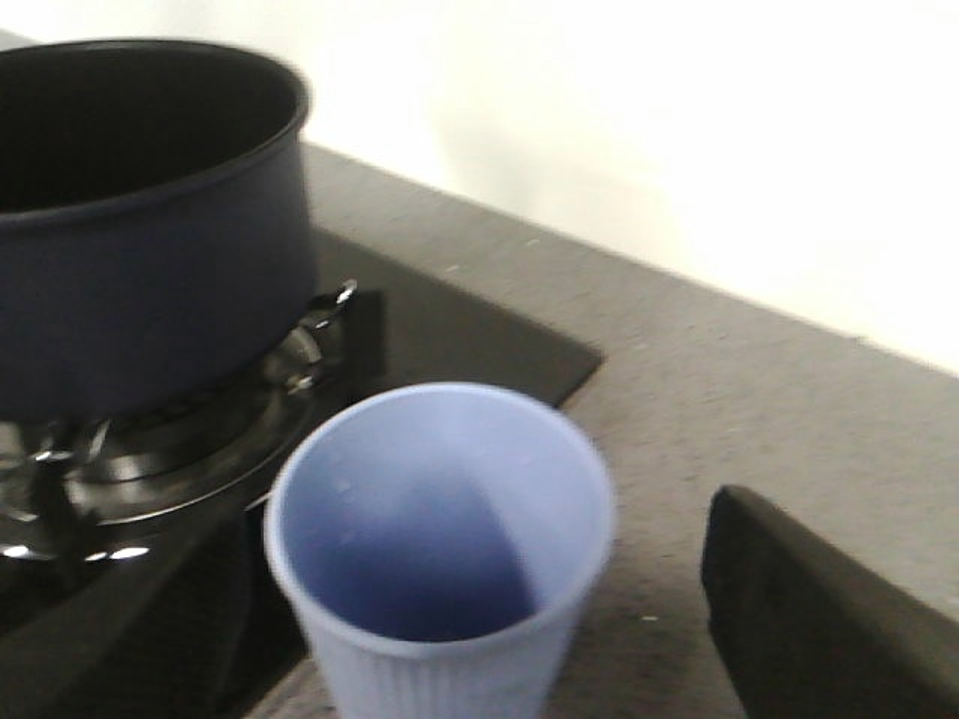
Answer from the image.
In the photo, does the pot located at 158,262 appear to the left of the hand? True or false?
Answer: true
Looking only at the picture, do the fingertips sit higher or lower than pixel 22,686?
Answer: higher
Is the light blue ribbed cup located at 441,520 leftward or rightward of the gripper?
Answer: left
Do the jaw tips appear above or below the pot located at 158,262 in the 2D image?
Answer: below
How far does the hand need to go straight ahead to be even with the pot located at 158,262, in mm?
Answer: 128
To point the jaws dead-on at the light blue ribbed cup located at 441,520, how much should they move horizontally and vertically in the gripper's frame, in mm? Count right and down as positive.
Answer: (-13, 61)
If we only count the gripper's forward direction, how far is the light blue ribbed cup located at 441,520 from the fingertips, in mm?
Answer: 96
